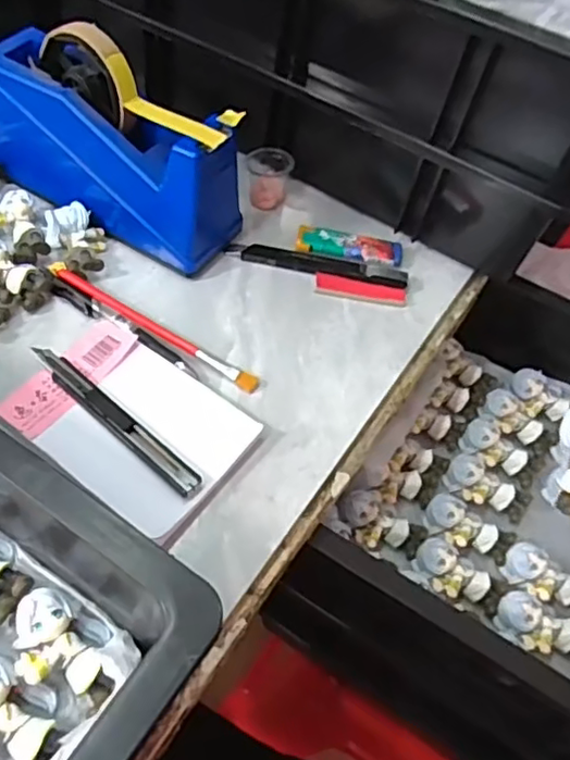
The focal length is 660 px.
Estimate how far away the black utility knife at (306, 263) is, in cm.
49.2
